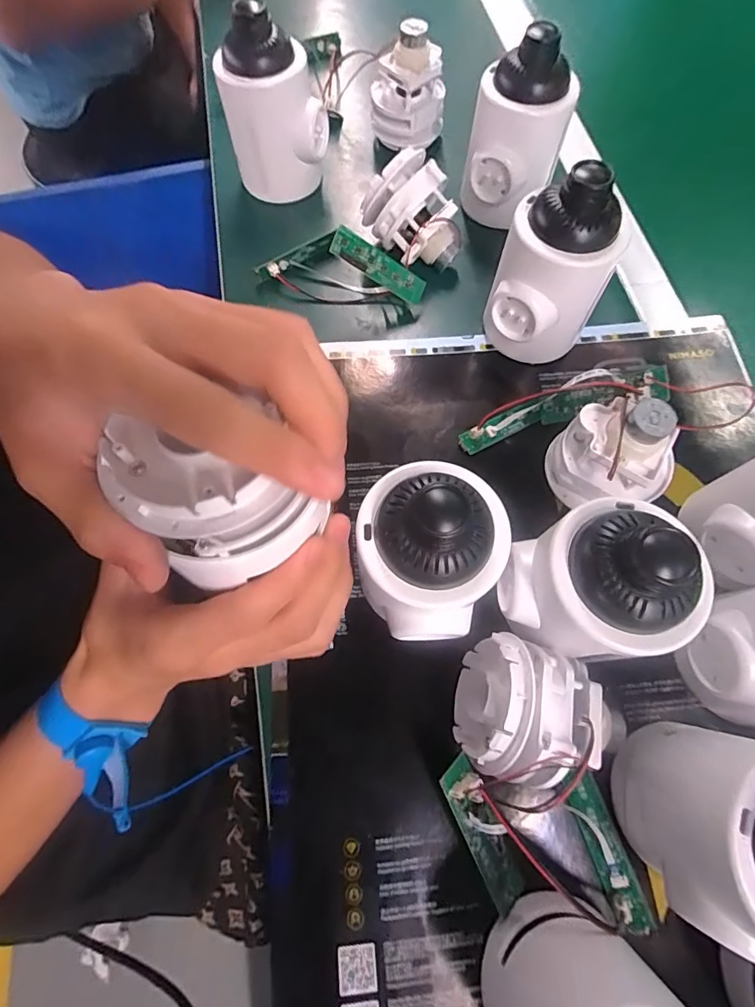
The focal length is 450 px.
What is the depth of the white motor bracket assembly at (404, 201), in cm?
38.1
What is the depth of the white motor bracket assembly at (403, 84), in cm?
43.8
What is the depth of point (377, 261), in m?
0.357
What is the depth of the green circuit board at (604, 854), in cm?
24.0
